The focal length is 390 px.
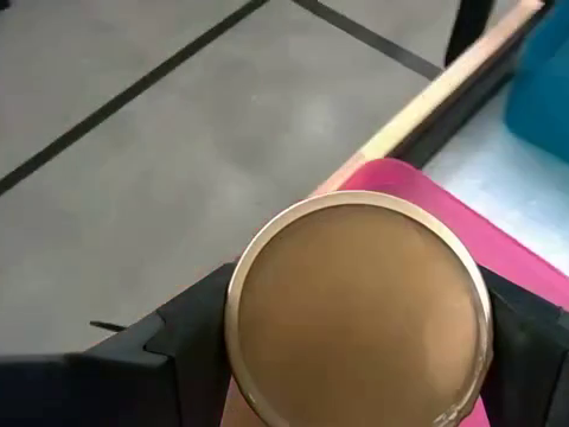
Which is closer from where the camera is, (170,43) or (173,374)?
(173,374)

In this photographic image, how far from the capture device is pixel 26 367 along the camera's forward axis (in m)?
0.036

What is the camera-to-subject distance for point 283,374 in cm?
8.5

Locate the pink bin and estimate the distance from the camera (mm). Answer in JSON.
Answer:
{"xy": [545, 285], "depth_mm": 157}

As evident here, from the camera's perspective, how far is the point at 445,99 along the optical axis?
0.869 feet

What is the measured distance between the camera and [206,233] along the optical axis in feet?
4.137

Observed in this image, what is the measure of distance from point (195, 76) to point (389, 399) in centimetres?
166.3

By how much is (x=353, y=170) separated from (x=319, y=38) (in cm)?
153.7

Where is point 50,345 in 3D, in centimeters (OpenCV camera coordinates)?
(-69.7, 39.5, 118.3)

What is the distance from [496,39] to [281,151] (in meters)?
1.091

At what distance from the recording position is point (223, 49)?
5.351 ft

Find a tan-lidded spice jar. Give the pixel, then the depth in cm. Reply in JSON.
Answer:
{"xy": [358, 311], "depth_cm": 8.6}

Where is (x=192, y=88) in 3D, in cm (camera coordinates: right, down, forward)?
(-36.3, -49.8, 155.8)

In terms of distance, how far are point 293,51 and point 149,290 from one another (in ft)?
3.470

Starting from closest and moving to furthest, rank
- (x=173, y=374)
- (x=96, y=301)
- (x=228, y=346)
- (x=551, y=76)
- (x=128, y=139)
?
(x=173, y=374) < (x=228, y=346) < (x=551, y=76) < (x=96, y=301) < (x=128, y=139)

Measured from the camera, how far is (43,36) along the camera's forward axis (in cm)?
186.3

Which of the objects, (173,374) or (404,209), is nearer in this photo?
(173,374)

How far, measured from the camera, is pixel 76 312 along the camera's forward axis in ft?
3.987

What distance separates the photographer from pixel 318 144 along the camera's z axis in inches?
52.61
